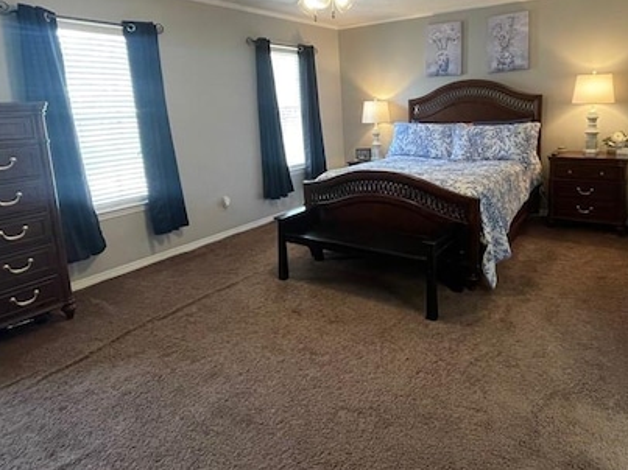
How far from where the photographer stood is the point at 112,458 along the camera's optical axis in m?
1.99

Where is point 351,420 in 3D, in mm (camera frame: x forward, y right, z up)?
(2004, 180, -799)

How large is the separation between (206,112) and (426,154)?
2.29 metres

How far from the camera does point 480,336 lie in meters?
2.49

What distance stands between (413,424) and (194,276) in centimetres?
235

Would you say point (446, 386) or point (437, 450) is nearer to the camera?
point (437, 450)

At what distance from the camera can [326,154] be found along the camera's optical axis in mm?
5757

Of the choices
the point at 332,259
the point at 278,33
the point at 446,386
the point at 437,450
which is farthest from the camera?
the point at 278,33

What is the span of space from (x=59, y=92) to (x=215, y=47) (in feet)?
5.07

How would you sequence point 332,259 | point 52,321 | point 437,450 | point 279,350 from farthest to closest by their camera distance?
point 332,259 > point 52,321 > point 279,350 > point 437,450

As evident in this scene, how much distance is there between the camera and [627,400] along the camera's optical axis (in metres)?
1.88

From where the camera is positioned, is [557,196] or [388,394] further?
[557,196]

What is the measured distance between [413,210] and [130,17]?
284 cm

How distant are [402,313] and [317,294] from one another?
670mm

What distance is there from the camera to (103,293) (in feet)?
11.8

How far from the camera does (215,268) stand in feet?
12.8

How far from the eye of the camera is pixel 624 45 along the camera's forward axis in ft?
11.9

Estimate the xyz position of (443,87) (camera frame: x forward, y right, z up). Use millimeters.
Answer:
(4753, 1514, 1720)

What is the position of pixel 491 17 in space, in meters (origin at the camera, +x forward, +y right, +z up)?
(4.28, 1.93, 2.36)

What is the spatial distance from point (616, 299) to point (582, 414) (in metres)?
1.24

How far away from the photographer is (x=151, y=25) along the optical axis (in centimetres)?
374

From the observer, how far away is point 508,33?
420 cm
